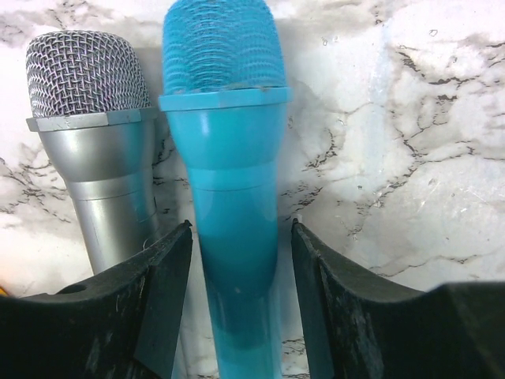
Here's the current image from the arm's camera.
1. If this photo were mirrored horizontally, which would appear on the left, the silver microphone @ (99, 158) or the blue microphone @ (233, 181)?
the blue microphone
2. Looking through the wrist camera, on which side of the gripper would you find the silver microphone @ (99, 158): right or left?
left
